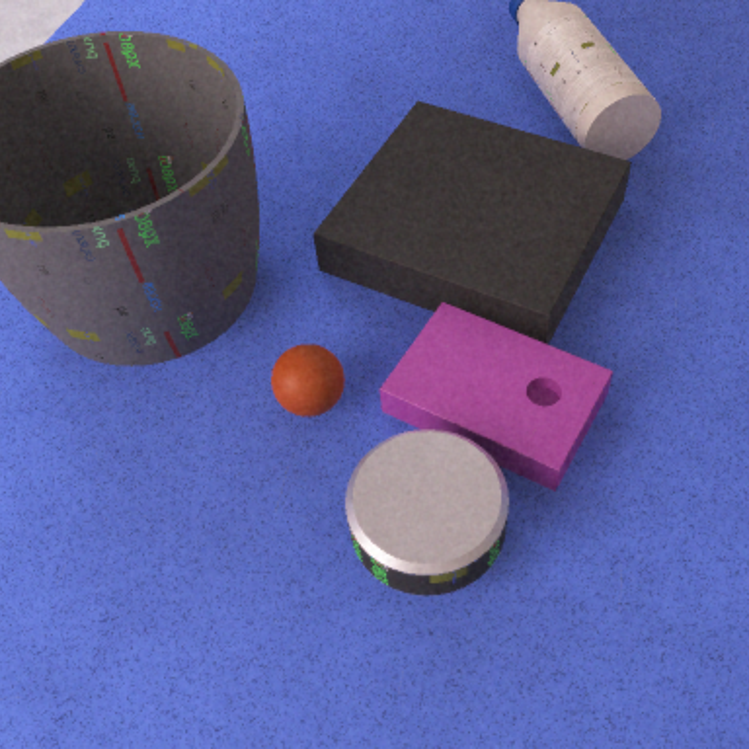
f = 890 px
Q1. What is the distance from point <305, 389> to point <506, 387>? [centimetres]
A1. 11.5

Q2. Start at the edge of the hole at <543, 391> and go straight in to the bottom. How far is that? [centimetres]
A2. 1.0

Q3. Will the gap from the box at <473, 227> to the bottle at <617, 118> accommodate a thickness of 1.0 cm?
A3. yes

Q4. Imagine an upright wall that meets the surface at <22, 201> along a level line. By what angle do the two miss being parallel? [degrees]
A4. 8

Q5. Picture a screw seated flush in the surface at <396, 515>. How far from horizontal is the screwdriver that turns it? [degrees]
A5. 90

